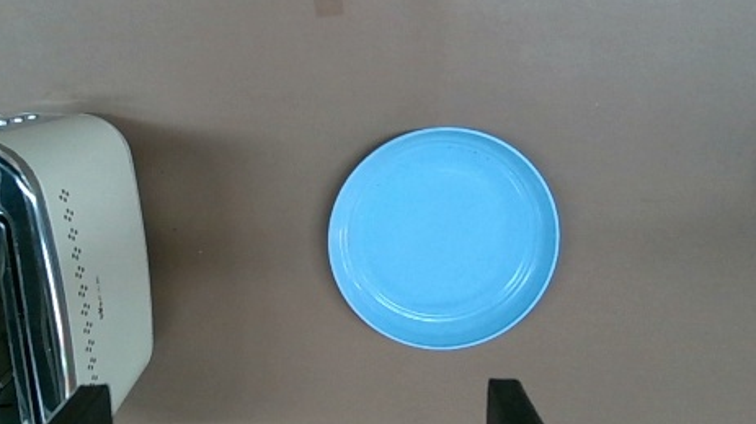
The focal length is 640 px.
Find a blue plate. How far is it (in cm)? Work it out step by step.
Pixel: (443, 227)
Opposite edges: (329, 238), (559, 238)
Size in pixels = 559 - 329 = 230 px
Actual size ≈ 19.8 cm
Distance from the camera = focal length · actual size / size in pixels = 640 · 19.8 / 230 = 55.1 cm
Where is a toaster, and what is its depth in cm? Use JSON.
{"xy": [15, 207], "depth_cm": 37.7}
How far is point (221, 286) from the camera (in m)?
0.57
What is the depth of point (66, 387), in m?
0.40
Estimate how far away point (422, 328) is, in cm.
56.4
